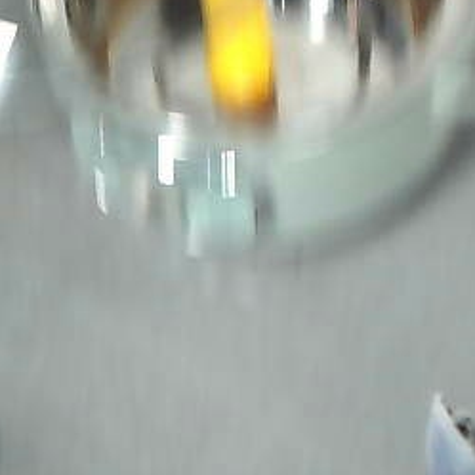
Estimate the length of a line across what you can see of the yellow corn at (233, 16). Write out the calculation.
Actual size ~ 3.9 cm
Edge pixels: (203, 19), (269, 14)
Apparent size = sqrt((269 - 203)**2 + (19 - 14)**2) = 66 px
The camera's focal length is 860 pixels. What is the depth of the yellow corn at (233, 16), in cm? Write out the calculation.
Distance = focal length * actual size / apparent size = 860 * 3.9 / 66 = 50.8 cm
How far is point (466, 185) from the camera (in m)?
0.531
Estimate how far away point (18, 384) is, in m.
0.505
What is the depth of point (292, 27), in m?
0.576
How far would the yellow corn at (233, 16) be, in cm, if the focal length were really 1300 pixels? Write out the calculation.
Distance = focal length * actual size / apparent size = 1300 * 3.9 / 66 = 76.8 cm
